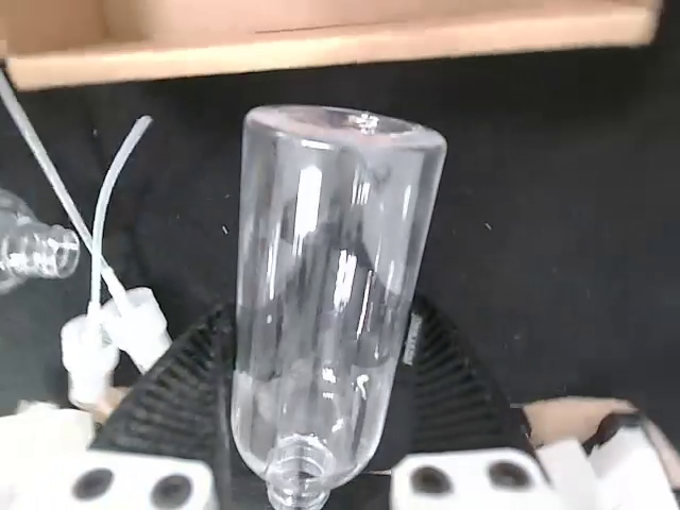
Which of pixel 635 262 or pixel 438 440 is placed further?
pixel 635 262

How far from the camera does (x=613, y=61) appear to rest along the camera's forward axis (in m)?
0.158

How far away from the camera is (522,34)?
107mm

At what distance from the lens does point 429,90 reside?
167mm

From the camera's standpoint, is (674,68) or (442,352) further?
(674,68)

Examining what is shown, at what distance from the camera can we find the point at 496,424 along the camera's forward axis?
0.087m

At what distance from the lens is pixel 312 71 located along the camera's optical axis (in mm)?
166

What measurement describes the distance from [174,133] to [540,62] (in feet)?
0.426

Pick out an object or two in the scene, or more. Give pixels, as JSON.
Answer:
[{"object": "uncapped bottle", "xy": [335, 288]}]

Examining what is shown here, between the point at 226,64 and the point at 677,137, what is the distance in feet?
0.504

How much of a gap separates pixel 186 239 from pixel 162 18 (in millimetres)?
82

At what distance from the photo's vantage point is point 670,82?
0.160 metres

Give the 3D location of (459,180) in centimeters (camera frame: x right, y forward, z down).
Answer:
(4.7, 18.0, -2.6)

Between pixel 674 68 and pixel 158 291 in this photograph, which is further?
pixel 158 291

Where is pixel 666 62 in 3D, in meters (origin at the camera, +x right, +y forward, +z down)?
(0.109, 0.157, -0.061)

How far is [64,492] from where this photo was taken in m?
0.072

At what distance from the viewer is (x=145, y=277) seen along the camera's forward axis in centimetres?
20.9

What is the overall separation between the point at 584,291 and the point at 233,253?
14.4cm
